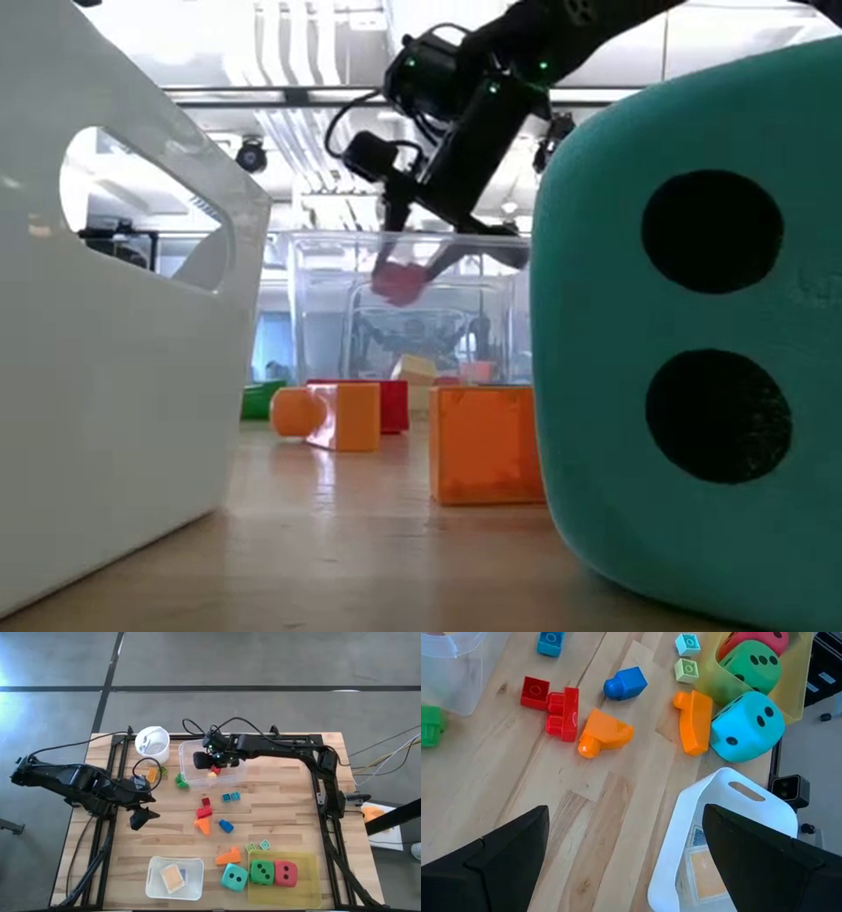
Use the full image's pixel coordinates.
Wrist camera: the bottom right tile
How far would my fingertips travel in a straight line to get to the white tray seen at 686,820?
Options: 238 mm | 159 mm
238 mm
